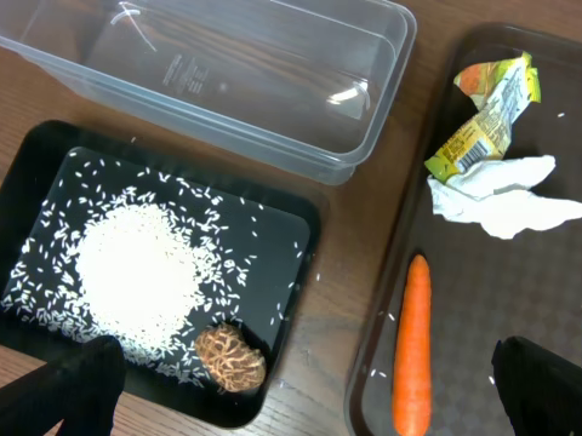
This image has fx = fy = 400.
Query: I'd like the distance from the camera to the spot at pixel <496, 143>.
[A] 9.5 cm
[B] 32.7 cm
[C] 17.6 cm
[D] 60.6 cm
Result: B
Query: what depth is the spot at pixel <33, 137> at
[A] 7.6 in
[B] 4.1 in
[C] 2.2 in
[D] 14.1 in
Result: D
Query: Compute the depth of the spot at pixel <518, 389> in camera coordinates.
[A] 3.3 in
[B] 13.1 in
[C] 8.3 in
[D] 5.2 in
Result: A
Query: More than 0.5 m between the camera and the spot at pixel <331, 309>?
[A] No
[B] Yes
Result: A
